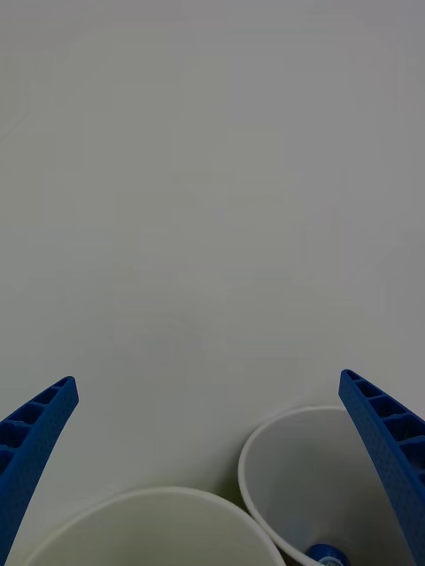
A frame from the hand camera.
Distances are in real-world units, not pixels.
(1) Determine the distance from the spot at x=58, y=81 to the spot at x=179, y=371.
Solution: 0.256 m
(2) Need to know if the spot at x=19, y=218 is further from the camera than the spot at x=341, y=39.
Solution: no
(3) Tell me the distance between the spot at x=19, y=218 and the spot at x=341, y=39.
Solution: 0.377 m
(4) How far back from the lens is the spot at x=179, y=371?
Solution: 0.332 m
